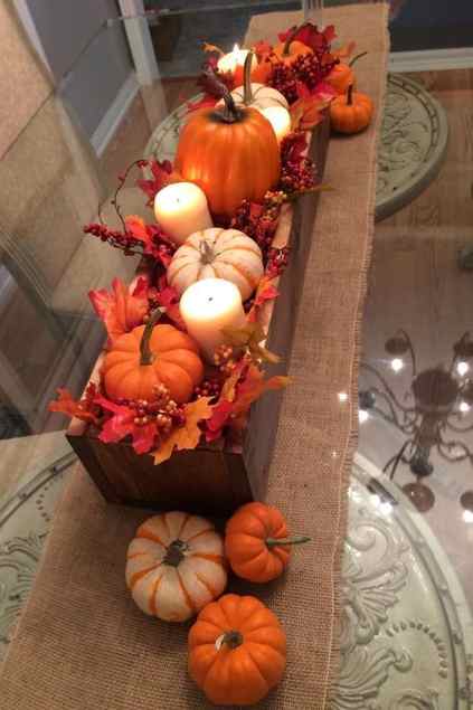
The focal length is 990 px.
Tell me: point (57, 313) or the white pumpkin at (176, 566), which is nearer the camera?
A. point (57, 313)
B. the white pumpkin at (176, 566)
B. the white pumpkin at (176, 566)
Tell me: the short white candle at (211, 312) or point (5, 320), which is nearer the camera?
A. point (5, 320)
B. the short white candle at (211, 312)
B. the short white candle at (211, 312)
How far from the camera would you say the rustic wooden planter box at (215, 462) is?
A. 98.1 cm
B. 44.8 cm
A. 98.1 cm
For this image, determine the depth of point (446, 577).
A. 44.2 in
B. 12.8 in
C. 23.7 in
A. 44.2 in
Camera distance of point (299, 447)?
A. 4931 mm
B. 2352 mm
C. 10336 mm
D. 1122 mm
D. 1122 mm
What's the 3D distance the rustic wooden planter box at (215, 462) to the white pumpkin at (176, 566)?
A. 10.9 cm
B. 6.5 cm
A. 10.9 cm
